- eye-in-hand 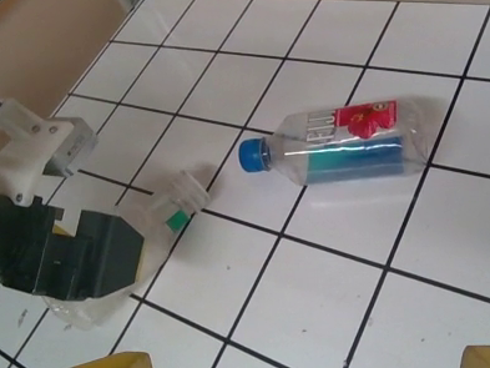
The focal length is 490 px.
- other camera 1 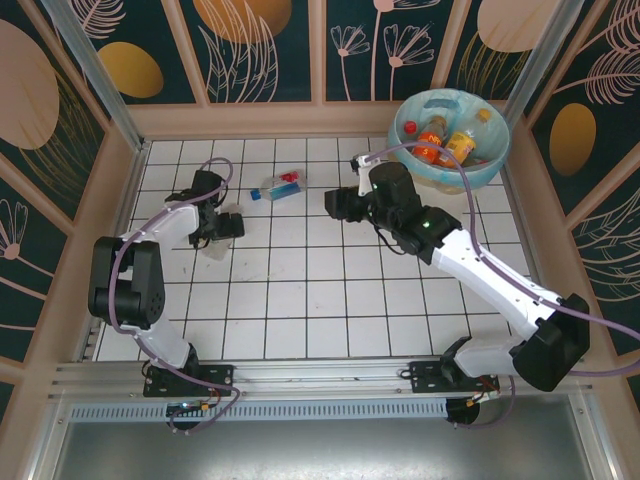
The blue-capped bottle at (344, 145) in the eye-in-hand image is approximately 6.2 centimeters in width.
